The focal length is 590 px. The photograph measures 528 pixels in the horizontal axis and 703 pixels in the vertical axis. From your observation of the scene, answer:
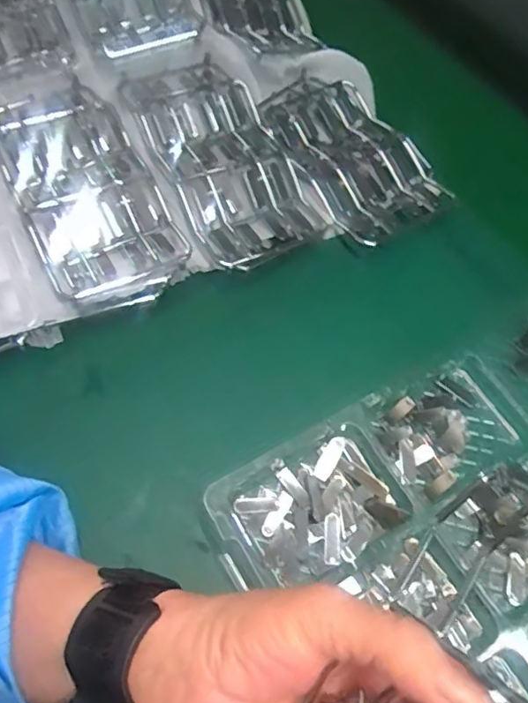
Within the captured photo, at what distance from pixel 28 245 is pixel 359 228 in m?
0.234

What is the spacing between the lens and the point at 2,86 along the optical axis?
45.5 cm

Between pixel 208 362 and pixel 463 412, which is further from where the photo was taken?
pixel 208 362

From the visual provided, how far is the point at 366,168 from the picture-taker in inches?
17.94

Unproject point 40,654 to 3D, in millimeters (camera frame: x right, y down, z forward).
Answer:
(-95, 129, 242)

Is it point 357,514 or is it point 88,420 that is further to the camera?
point 88,420

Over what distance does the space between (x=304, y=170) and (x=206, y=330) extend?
157 mm

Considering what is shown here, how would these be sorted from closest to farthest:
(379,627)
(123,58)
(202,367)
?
1. (379,627)
2. (202,367)
3. (123,58)

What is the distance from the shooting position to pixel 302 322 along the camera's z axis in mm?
441

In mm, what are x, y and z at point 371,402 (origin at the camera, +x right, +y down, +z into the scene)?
(64, 31, 351)

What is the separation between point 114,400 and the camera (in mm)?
393

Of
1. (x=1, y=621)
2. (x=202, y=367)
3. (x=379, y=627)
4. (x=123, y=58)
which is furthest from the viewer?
(x=123, y=58)

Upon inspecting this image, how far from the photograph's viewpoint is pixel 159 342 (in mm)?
397

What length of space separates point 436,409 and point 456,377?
30mm

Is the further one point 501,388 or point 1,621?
point 501,388

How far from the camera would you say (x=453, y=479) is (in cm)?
35.0

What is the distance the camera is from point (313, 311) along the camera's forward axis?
1.453 ft

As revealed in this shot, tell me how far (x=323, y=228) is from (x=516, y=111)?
2114 millimetres

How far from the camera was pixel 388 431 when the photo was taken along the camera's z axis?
0.362 meters

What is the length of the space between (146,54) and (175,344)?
0.785 ft

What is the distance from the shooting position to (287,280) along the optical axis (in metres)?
0.430

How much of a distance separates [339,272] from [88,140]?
208 millimetres

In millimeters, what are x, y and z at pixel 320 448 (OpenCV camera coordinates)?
(34, 58, 349)
